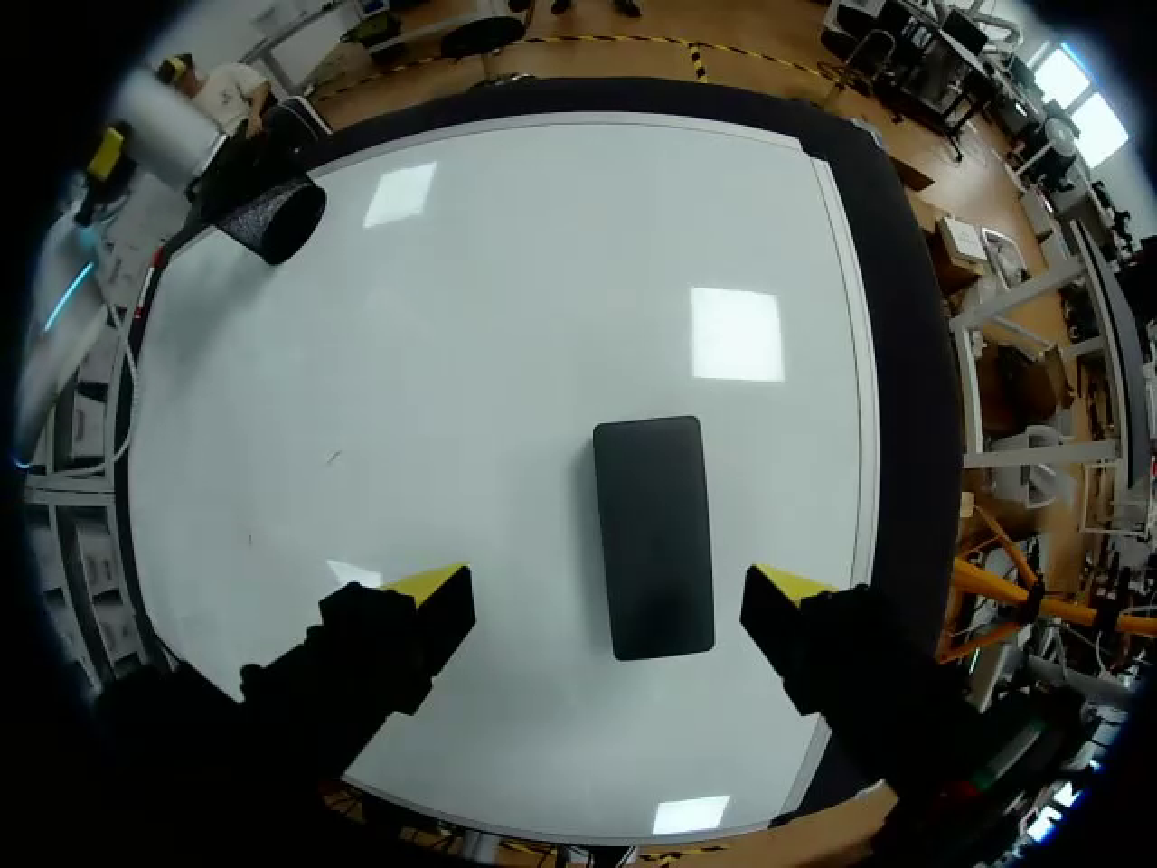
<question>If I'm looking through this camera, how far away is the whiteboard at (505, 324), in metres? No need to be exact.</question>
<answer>0.20 metres</answer>
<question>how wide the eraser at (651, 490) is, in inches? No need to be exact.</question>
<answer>2 inches</answer>
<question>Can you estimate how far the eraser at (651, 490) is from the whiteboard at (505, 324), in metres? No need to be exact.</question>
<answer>0.12 metres</answer>
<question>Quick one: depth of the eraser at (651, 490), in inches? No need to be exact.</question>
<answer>6 inches</answer>
